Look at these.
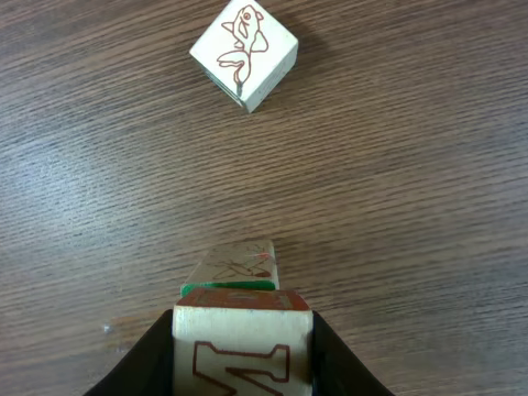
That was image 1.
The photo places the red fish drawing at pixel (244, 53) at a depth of 13.3 centimeters.
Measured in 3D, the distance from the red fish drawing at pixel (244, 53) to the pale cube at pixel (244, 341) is 10.2 centimeters.
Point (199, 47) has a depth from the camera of 13.4 centimeters.
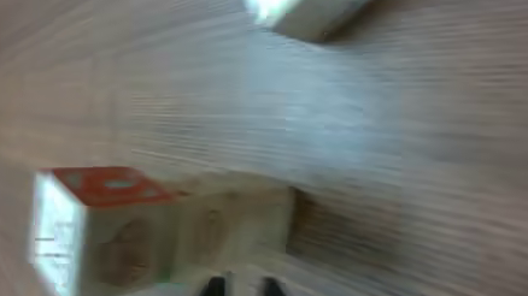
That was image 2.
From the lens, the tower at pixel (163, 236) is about 11.5 centimeters away.
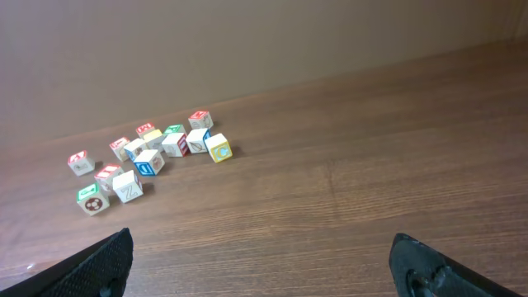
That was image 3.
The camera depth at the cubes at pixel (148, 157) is 41.7 centimeters.
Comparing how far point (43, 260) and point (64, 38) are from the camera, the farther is point (64, 38).
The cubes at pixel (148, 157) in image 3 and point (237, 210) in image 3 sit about 18.4 centimeters from each other.
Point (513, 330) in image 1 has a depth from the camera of 16.8 centimeters.
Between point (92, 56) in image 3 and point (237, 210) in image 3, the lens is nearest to point (237, 210) in image 3.
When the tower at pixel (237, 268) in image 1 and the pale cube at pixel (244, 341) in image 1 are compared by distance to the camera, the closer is the pale cube.
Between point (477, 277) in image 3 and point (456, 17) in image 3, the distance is 63.5 centimeters.
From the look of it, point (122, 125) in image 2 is 26.0 centimeters from the camera.
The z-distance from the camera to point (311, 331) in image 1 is 7.9 centimeters.
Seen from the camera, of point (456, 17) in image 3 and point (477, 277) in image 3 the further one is point (456, 17) in image 3.
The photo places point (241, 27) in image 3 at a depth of 52.6 centimeters.
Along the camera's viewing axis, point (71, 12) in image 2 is 31.7 centimeters out.
